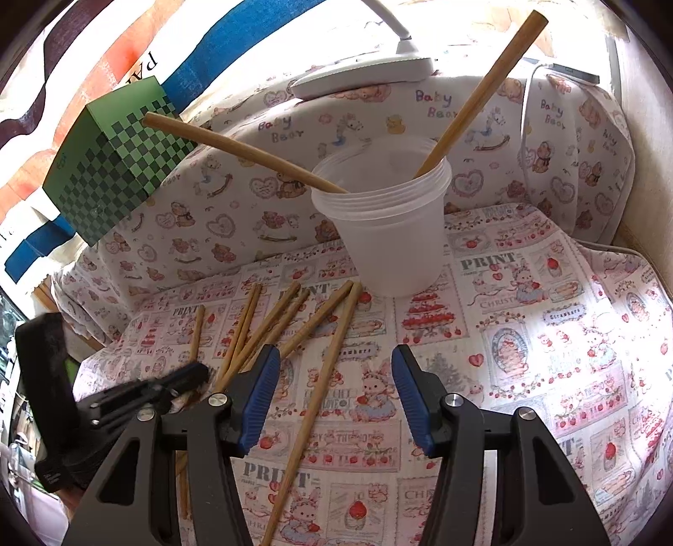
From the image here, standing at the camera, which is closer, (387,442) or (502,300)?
(387,442)

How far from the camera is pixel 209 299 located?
0.292 m

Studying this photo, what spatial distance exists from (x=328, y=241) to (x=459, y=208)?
14.7 cm

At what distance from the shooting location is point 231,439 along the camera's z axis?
62 mm

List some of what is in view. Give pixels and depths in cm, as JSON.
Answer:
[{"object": "patterned-cloth table", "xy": [526, 336], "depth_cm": 14.6}, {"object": "loose wooden chopsticks", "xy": [303, 331], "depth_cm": 21.0}, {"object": "translucent plastic cup", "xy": [387, 235], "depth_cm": 15.4}]

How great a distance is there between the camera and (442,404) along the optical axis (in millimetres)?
73

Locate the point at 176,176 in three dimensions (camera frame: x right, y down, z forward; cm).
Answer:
(-16.4, -11.0, 21.0)

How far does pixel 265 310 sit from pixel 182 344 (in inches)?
4.69

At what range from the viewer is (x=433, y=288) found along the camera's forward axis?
0.202 metres

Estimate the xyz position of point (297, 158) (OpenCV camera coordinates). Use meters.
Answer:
(-0.035, -0.110, 0.207)

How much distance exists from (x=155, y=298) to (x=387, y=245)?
0.377 m

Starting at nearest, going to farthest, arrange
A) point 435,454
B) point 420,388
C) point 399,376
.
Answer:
point 435,454
point 420,388
point 399,376

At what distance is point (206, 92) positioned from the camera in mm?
233

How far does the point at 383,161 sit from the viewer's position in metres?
0.196

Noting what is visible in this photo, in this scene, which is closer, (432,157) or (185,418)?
(185,418)

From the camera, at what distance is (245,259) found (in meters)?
0.301

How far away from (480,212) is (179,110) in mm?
406

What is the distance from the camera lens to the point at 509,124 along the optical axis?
16.0 cm
